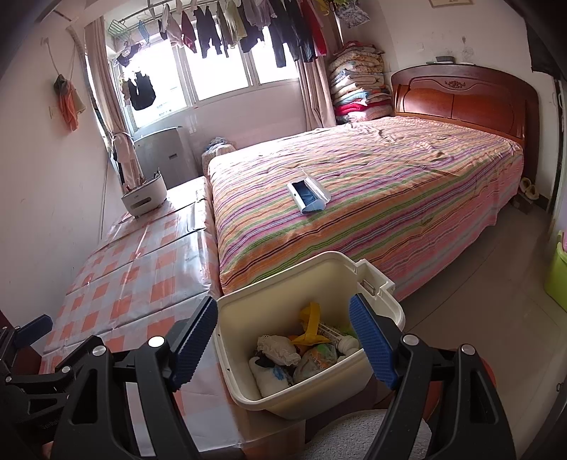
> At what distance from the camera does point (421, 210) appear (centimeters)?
Approximately 48.0 centimeters
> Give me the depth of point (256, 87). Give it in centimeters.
Approximately 229.0 centimeters
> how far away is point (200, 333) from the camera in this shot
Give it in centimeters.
Approximately 8.8 centimeters
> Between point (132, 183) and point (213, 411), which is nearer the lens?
Point (213, 411)
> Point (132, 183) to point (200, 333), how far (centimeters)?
Approximately 193.8 centimeters
